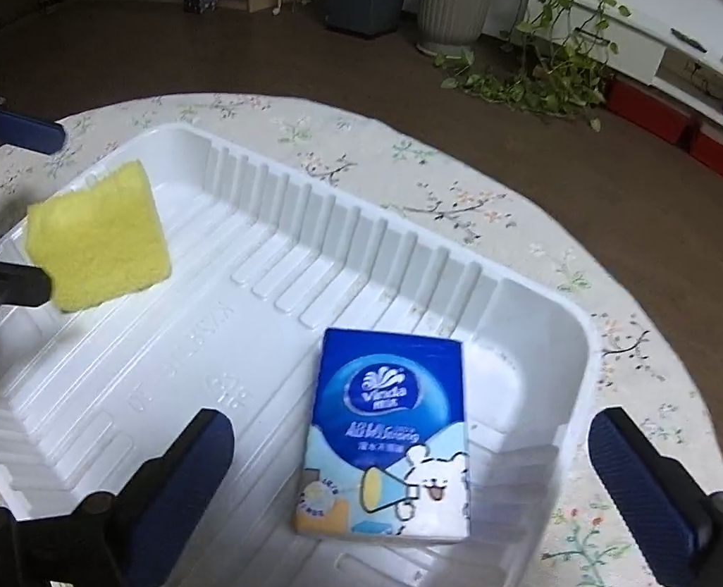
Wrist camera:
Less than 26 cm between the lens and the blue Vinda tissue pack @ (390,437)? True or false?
true
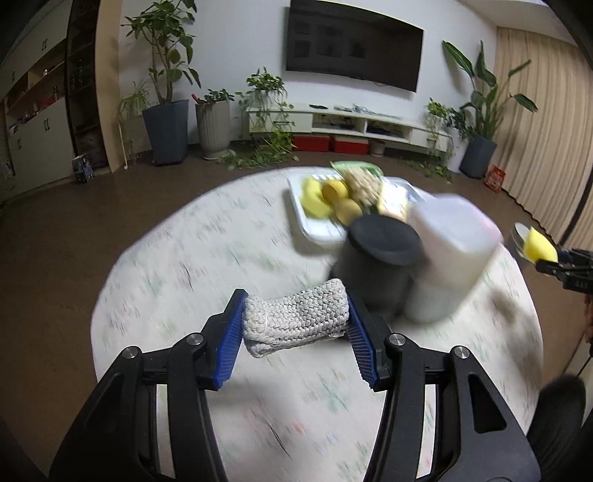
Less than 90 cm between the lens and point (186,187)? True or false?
false
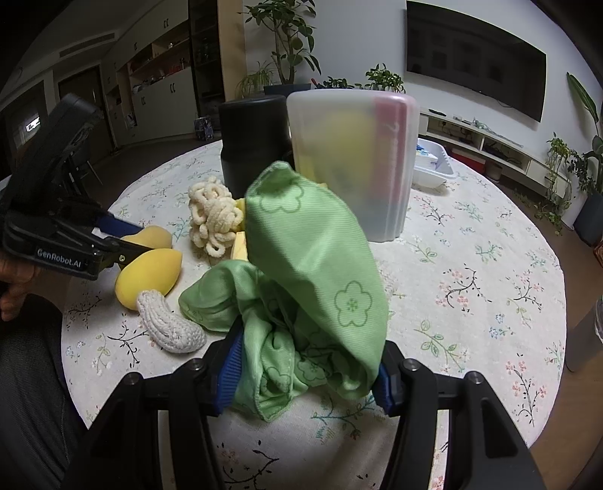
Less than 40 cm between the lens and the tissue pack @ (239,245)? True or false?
true
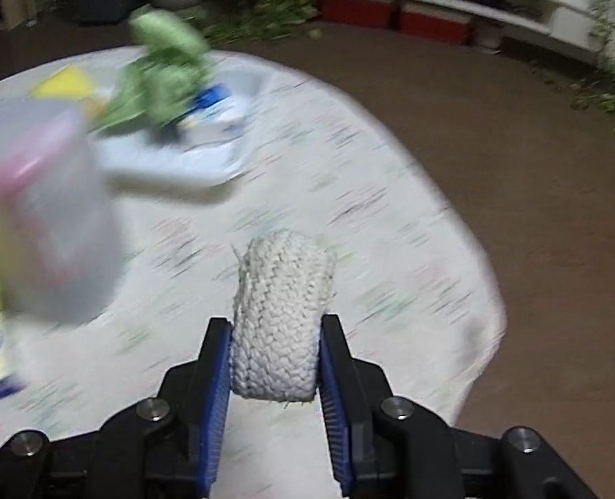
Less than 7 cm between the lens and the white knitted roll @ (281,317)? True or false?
false
